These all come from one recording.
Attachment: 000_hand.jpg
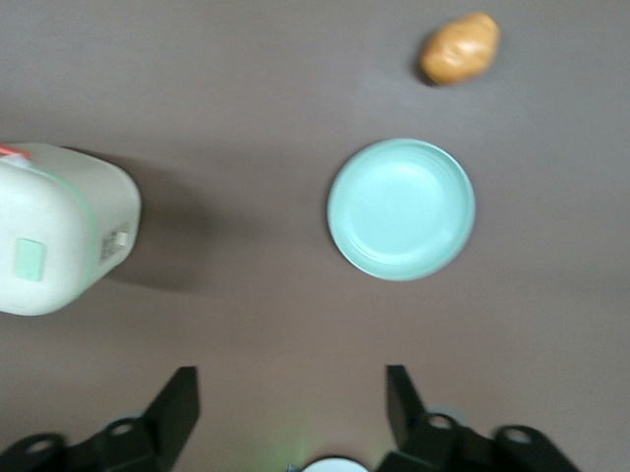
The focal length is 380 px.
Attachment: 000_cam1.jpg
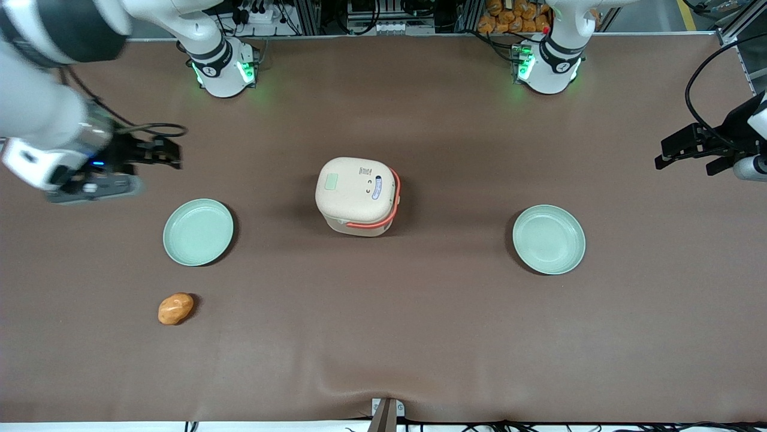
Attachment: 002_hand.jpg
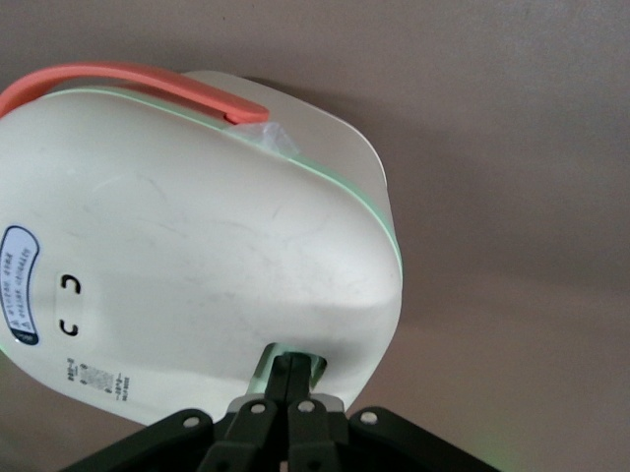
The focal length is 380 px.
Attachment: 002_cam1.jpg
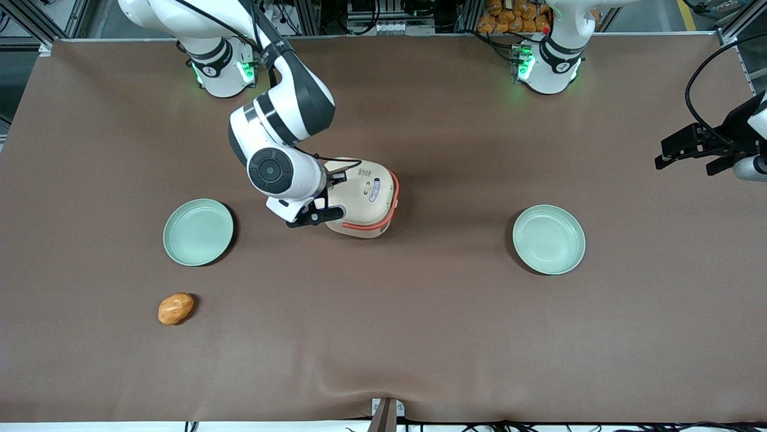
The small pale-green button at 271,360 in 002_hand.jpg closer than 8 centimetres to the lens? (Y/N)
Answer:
N
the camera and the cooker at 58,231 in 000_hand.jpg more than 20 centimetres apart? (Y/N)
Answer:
Y
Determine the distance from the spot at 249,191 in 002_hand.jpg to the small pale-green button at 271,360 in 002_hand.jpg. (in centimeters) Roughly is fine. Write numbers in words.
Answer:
seven centimetres
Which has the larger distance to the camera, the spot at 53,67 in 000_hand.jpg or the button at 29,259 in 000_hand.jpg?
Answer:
the spot at 53,67 in 000_hand.jpg
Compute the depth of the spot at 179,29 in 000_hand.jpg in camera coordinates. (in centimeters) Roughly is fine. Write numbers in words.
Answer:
forty-eight centimetres
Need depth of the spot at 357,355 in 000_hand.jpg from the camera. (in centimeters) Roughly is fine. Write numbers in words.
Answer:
sixty-two centimetres
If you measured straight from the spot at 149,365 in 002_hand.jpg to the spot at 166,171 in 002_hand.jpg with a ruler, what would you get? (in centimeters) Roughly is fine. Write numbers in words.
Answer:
nine centimetres
